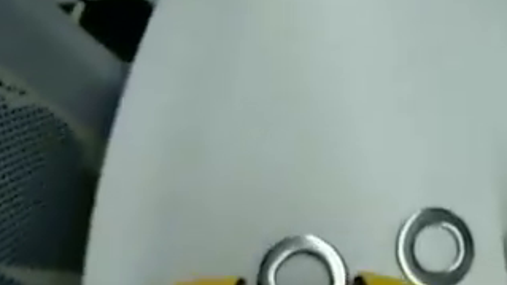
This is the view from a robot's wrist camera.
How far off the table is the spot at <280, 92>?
~0.000 meters
